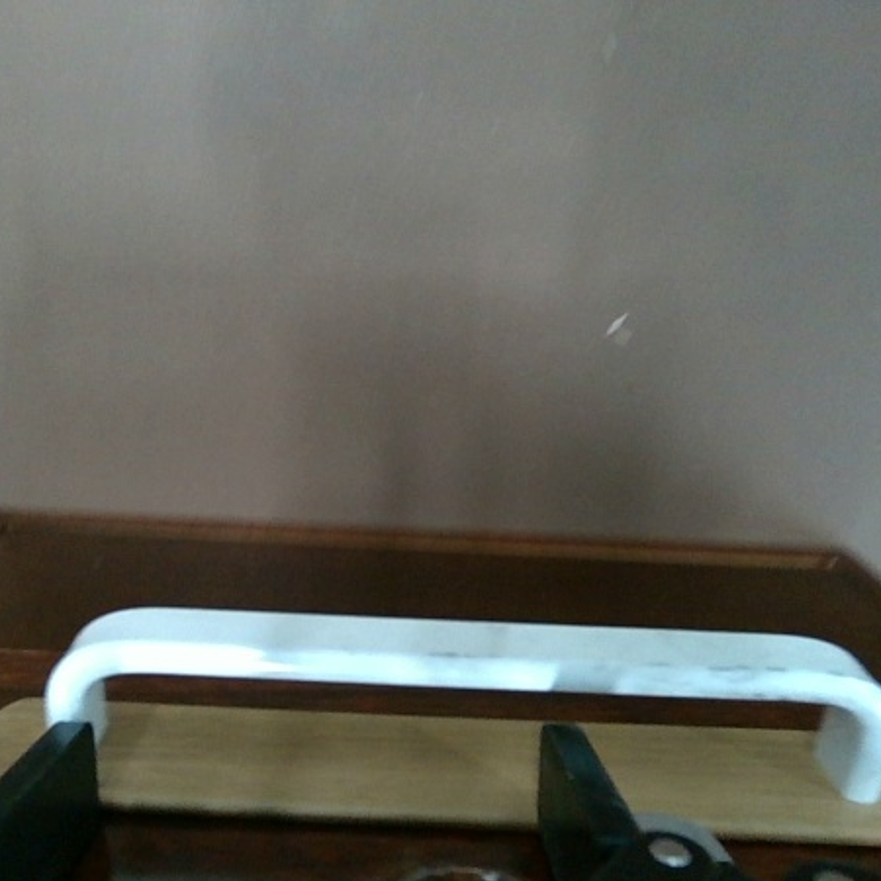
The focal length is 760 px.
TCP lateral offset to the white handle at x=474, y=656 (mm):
31 to the right
